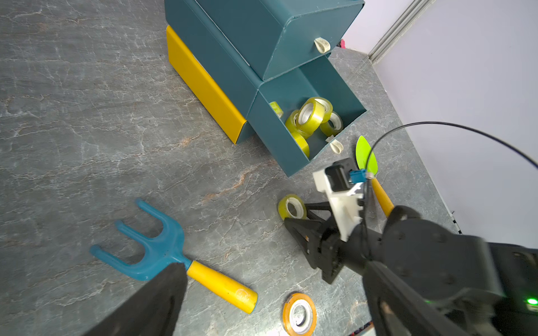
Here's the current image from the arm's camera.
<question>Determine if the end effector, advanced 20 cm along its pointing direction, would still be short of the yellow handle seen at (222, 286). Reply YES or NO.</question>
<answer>NO.</answer>
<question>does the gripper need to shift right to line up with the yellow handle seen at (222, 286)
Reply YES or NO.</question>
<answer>NO.</answer>
